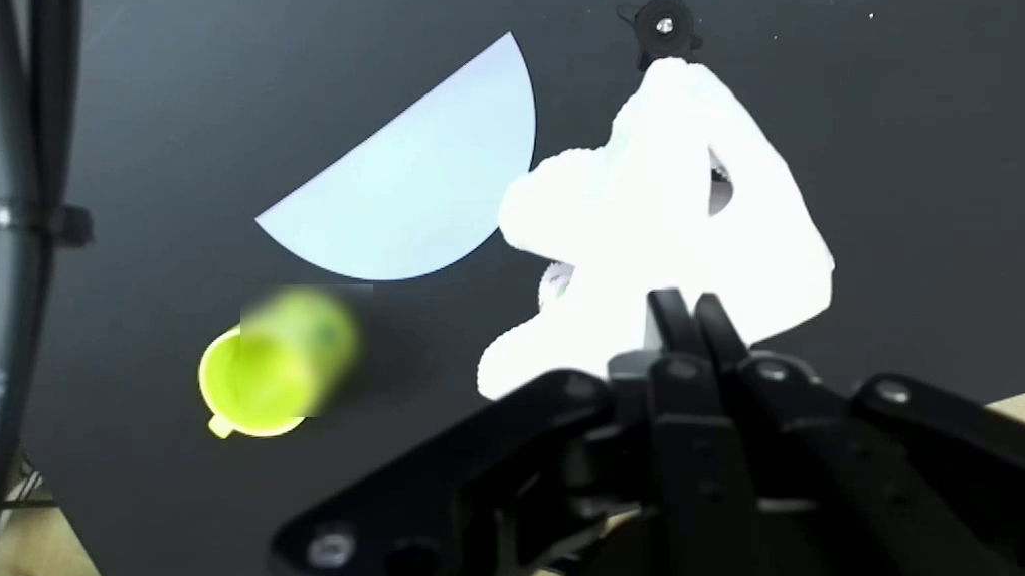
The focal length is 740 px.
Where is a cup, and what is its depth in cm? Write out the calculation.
Position in the image: (275, 366)
Edge pixels: (209, 420), (345, 309)
Span in the image = sqrt((345 - 209)**2 + (420 - 309)**2) = 176 px
True span ~ 13.2 cm
Depth = focal length * true span / span in the image = 740 * 13.2 / 176 = 55.5 cm
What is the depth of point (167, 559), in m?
0.708
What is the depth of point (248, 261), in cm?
62.2
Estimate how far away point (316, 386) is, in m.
0.546
